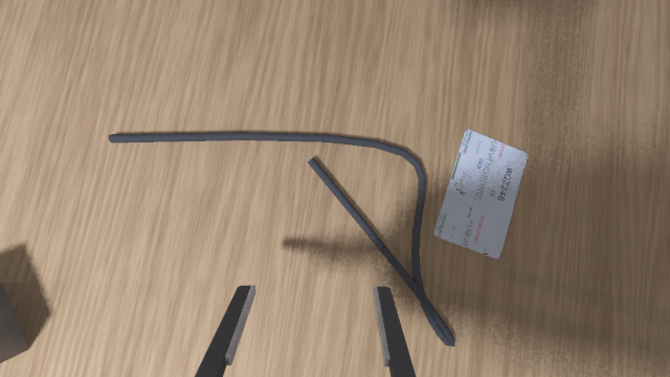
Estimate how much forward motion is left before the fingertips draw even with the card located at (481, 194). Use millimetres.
About 75 mm
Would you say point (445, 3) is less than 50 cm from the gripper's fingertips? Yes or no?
Yes
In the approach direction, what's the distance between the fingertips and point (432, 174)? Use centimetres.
About 7.9 cm
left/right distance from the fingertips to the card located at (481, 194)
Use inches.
Right: 4.8 in
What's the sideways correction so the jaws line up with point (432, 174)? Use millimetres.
Right: 84 mm
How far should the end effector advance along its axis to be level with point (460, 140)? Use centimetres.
About 9.5 cm
